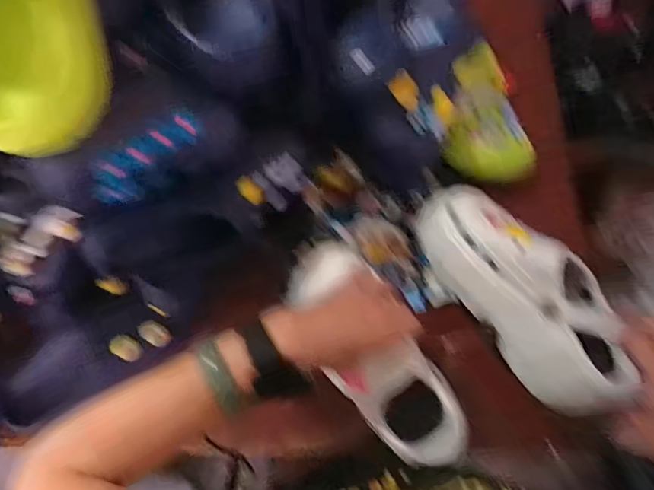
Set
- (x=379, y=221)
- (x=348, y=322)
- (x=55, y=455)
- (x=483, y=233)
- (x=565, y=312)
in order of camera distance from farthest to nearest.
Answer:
(x=379, y=221), (x=483, y=233), (x=565, y=312), (x=348, y=322), (x=55, y=455)

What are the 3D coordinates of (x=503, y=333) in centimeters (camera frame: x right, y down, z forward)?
(17.7, 9.0, 47.0)

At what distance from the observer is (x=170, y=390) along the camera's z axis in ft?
1.08

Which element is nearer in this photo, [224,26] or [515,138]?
[224,26]

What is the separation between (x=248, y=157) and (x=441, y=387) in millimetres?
308

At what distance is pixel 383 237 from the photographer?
0.60 m

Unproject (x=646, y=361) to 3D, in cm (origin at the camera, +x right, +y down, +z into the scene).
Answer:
(29.9, 11.0, 45.0)

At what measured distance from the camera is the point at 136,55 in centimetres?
39.6

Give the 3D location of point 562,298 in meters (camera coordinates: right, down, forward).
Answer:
(0.214, 0.049, 0.431)

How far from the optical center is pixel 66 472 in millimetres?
281

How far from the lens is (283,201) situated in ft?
1.77

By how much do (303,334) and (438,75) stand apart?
0.34 meters

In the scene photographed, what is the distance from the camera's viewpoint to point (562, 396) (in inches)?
17.11

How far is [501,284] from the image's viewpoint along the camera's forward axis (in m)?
0.47

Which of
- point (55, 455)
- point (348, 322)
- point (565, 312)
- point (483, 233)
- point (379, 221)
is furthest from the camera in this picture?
point (379, 221)

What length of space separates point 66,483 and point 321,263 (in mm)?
298

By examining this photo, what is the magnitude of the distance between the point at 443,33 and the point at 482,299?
29.8 cm

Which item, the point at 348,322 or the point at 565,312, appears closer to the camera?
the point at 348,322

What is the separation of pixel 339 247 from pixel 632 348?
296 millimetres

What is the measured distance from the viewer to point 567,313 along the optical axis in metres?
0.43

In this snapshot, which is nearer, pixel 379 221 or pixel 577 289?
pixel 577 289

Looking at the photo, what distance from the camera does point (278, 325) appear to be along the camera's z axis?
35.9 centimetres

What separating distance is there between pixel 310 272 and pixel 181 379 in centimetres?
19.5
